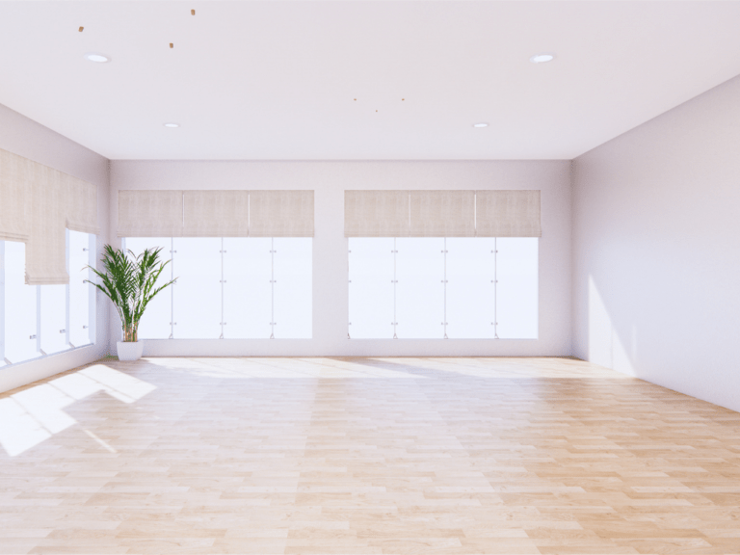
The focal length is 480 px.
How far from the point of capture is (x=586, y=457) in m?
3.62

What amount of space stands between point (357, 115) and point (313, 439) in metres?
3.67

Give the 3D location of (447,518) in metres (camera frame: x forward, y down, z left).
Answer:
(2.66, 1.32, -0.42)

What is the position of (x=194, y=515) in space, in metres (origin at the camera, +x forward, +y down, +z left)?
(2.60, 1.32, 0.97)

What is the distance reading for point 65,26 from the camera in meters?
3.48

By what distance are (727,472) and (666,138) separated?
13.0 ft

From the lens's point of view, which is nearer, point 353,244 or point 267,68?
point 267,68

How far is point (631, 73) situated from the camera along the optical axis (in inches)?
182

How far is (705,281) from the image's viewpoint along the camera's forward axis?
17.3ft

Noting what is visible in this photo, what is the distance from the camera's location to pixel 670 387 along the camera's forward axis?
5.87m

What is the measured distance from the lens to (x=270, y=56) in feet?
13.4

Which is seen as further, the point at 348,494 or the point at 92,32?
the point at 92,32

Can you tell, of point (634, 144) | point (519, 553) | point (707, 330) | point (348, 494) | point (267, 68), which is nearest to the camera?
point (519, 553)

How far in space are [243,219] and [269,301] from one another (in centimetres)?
142

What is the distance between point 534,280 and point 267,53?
19.3 feet

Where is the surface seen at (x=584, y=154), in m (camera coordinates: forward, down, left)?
(7.80, -1.93, -3.35)

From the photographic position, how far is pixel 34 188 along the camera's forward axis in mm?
5778

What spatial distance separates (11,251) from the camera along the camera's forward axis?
560cm

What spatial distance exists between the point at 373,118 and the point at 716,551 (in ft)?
16.1

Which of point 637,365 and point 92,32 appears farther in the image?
point 637,365

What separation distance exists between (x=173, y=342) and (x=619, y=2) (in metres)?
7.19

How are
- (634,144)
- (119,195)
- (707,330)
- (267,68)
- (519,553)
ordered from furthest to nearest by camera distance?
(119,195), (634,144), (707,330), (267,68), (519,553)

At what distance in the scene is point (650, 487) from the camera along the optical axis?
10.3ft
